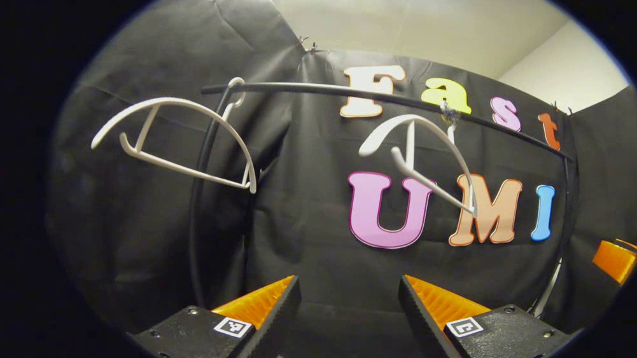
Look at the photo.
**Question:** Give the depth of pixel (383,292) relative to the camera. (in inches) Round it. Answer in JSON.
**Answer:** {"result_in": 23}

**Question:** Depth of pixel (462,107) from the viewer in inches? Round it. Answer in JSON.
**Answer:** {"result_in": 25}

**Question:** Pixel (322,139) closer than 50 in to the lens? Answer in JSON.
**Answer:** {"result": true}

